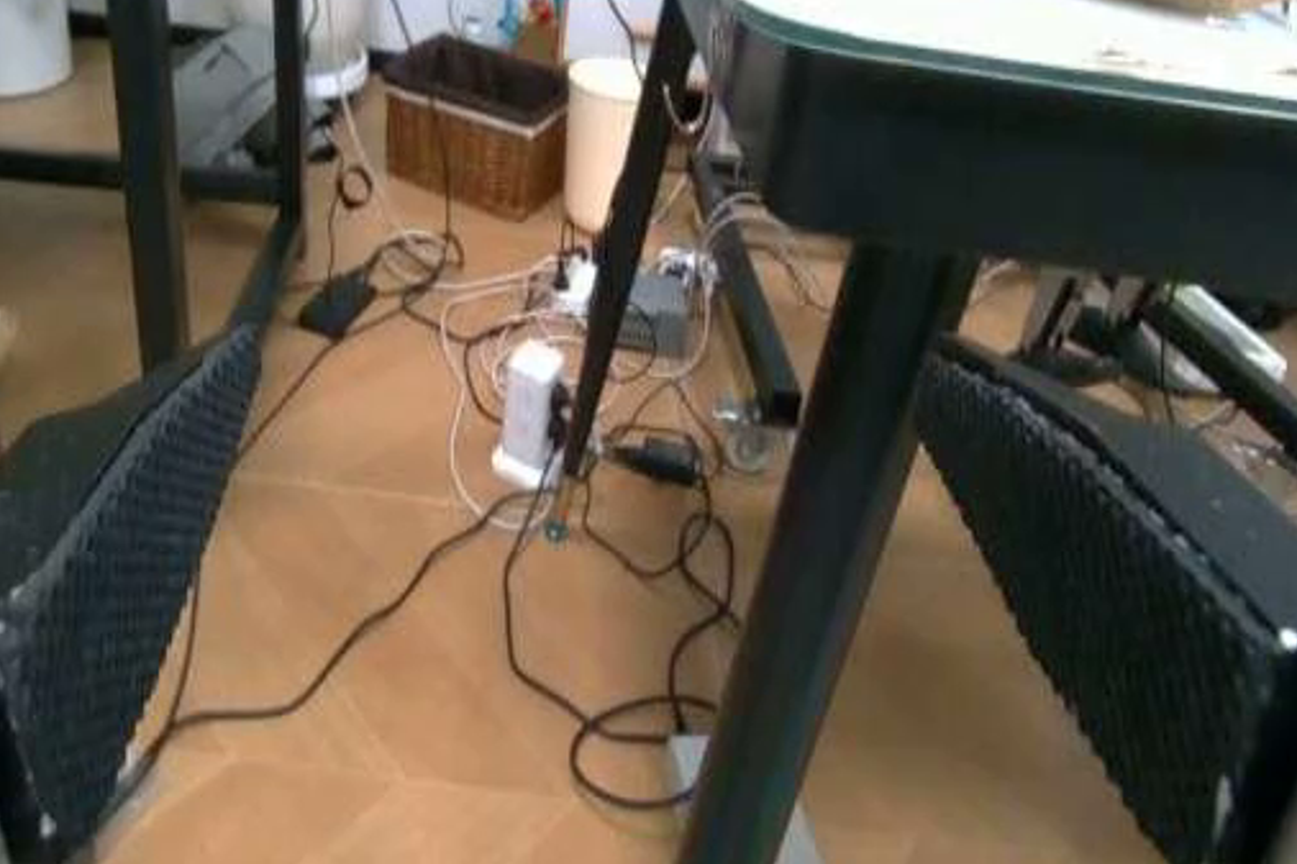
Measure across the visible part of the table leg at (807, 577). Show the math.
Real size ≈ 4.6 cm
Opposite edges: (765, 565), (868, 595)
Apparent size = √((868 - 765)² + (595 - 565)²) = 107 px
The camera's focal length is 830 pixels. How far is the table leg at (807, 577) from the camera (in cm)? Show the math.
Distance = focal length × real size / apparent size = 830 × 4.6 / 107 = 35.7 cm
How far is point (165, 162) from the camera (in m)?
0.93
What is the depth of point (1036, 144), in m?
0.23
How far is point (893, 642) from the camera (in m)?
1.18
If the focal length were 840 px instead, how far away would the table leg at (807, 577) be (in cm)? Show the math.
Distance = focal length × real size / apparent size = 840 × 4.6 / 107 = 36.1 cm
